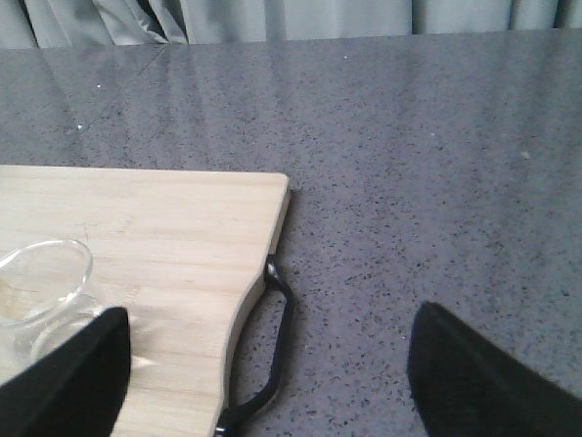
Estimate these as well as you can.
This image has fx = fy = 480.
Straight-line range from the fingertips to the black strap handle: eleven centimetres.
